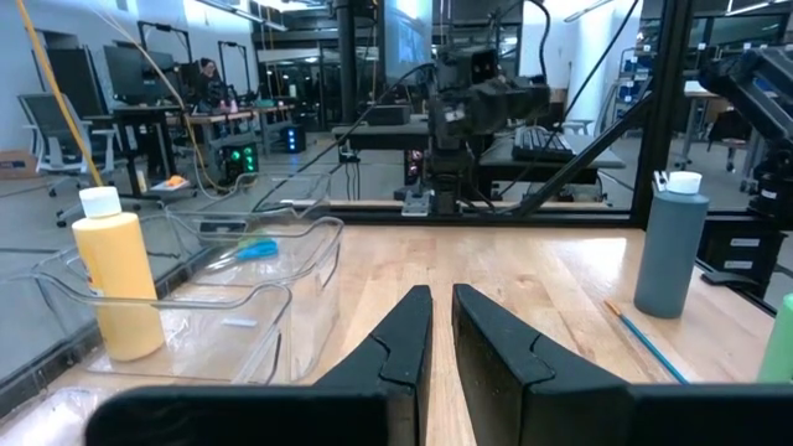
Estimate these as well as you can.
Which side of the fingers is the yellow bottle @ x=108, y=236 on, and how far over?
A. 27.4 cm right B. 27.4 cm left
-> B.
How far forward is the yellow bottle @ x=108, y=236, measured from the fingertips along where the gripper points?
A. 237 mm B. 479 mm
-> A.
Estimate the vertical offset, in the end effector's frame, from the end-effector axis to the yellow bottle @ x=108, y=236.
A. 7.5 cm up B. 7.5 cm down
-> B.
